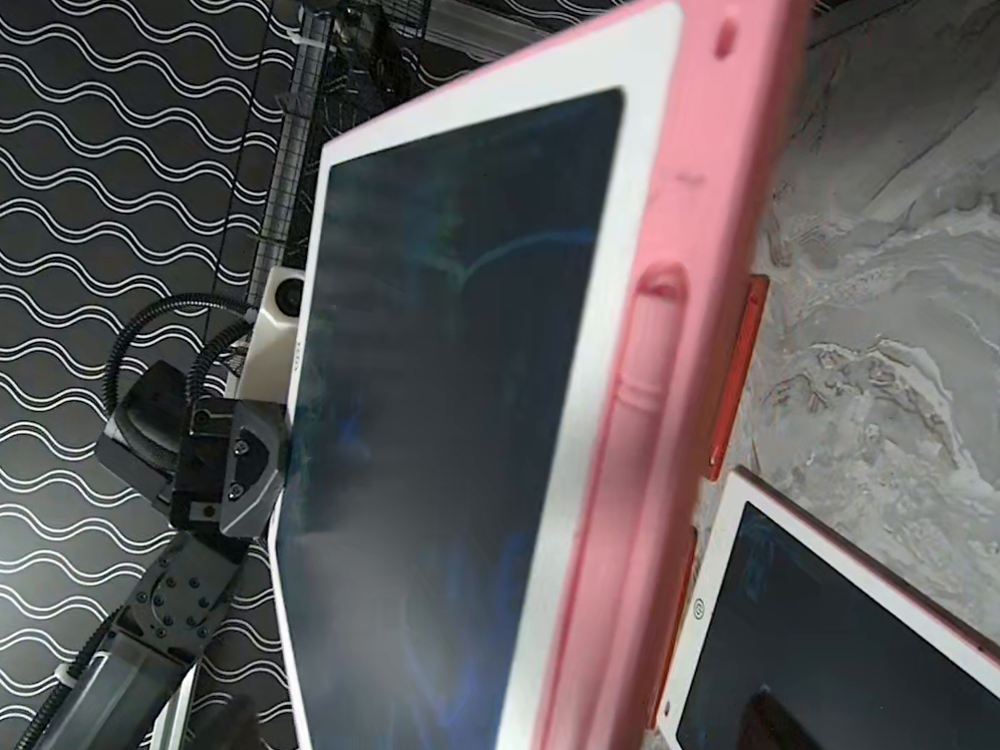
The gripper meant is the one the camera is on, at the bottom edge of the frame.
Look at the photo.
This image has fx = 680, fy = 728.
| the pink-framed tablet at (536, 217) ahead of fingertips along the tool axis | 46 millimetres. |
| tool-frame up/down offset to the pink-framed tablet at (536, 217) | 57 millimetres up. |
